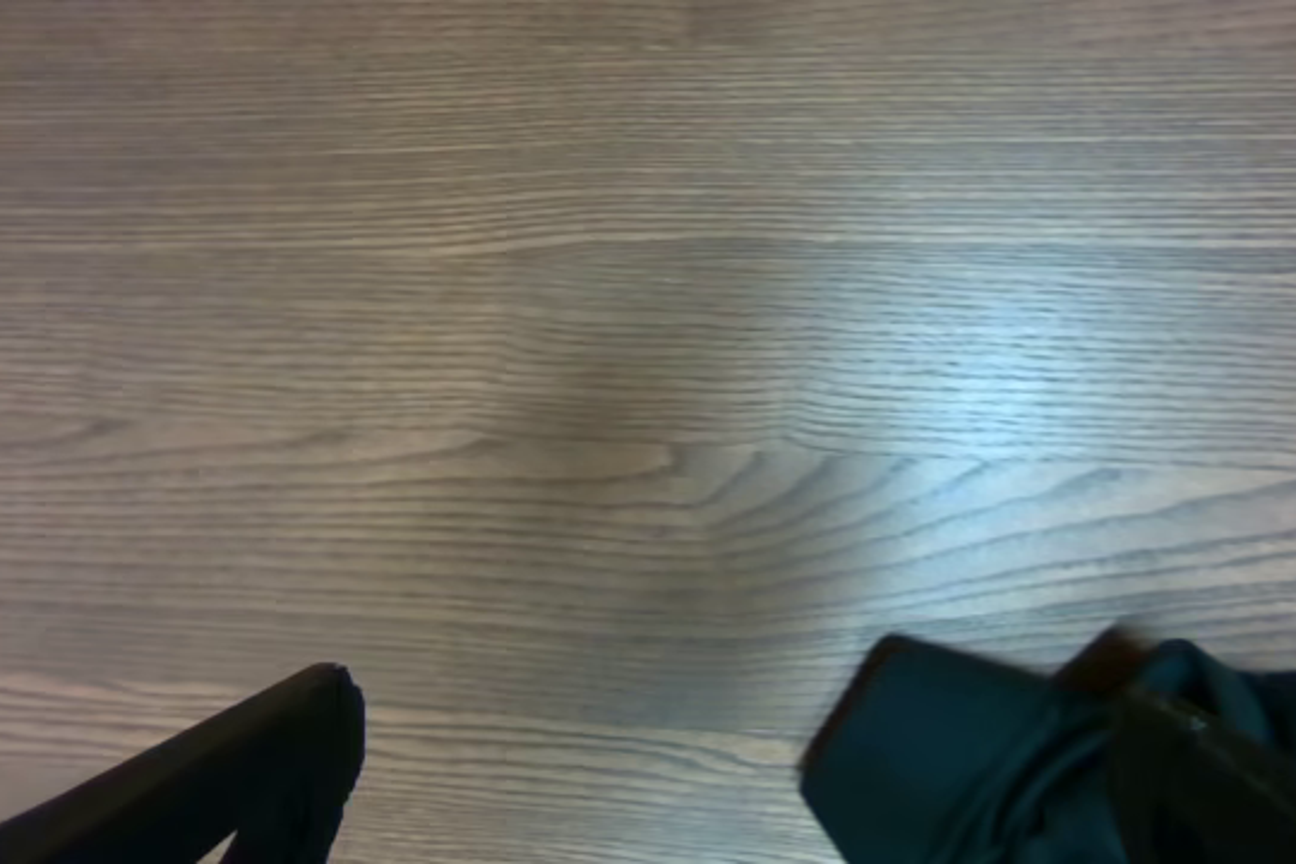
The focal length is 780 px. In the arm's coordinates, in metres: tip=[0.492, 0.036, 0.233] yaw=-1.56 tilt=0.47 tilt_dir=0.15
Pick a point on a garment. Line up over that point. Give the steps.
Garment: pixel (968, 757)
Spot straight below the gripper: (775, 520)
Gap right in the image ≈ 0.077 m
Gap up in the image ≈ -0.089 m
Image right, in the arm's axes = (cos(yaw), sin(yaw)) = (cos(-1.56), sin(-1.56)) = (0.011, -1.000)
Image up, in the arm's axes = (-sin(yaw), cos(yaw)) = (1.000, 0.011)
Move = gap right × image right + gap up × image up = 0.077 × (0.011, -1.000) + (-0.089) × (1.000, 0.011) = (-0.088, -0.078) m
Goal = tip + move = (0.492, 0.036) + (-0.088, -0.078) = (0.404, -0.042) m
Length of the move = √((-0.088)² + (-0.078)²) = 0.118 m
Lined up before moving (within 0.02 m)? 0.118 ≥ 0.02, so no
